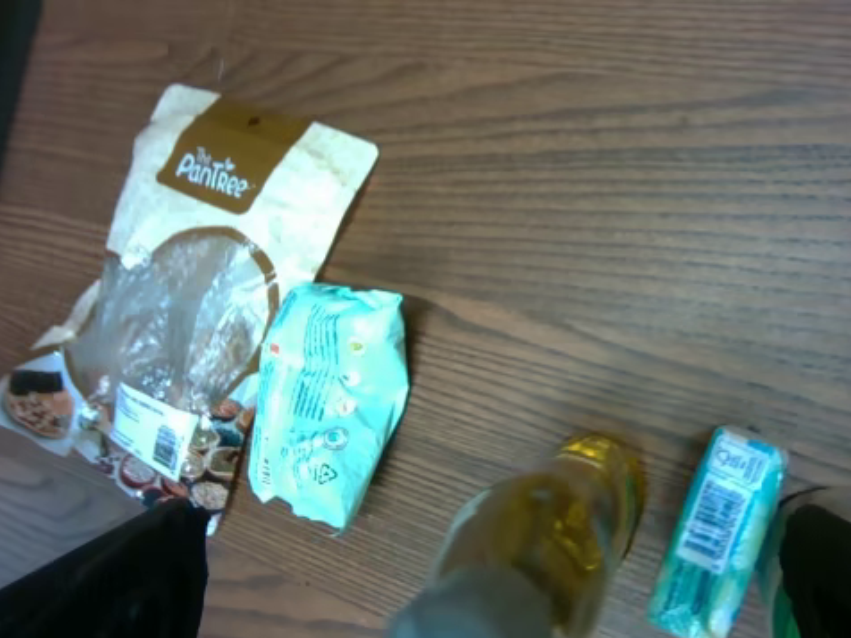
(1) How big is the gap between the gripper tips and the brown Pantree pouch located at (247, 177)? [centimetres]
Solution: 27.1 centimetres
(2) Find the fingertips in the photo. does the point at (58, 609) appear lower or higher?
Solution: Lower
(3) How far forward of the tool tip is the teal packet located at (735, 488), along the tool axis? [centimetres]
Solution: 8.4 centimetres
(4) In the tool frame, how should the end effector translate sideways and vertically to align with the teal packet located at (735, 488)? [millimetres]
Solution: Right by 78 millimetres / down by 63 millimetres
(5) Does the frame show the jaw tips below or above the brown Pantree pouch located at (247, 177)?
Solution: Below
